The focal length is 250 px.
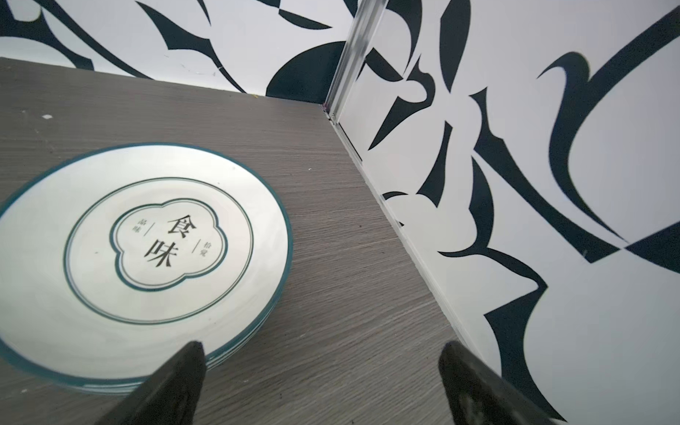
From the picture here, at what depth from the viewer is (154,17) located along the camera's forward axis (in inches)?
13.77

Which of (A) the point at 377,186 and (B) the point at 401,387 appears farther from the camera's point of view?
(A) the point at 377,186

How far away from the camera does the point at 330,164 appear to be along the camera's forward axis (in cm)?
41.5

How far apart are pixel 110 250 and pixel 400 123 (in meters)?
0.40

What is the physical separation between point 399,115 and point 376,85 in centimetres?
8.3

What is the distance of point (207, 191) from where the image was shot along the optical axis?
0.24 metres

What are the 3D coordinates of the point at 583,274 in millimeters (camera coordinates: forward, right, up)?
(245, 229, -54)

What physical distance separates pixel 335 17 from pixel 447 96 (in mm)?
264

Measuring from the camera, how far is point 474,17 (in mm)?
315

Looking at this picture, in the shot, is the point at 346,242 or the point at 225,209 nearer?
the point at 225,209

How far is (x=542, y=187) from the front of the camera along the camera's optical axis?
268 millimetres

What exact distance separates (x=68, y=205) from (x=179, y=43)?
32.4 cm

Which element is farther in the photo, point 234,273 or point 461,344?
point 234,273

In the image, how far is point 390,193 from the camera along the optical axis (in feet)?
1.47

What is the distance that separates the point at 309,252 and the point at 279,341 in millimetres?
96

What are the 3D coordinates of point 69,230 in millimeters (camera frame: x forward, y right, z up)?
(170, -198, -12)

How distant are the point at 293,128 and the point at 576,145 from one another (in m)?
0.37

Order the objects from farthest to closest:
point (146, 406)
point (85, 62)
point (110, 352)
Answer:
1. point (85, 62)
2. point (110, 352)
3. point (146, 406)

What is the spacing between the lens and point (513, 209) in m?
0.29

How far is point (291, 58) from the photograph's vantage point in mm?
473

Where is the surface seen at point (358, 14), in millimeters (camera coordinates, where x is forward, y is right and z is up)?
(457, 32, 341)

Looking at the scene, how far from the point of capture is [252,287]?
20.0 cm

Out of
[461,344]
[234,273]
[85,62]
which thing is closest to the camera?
[461,344]
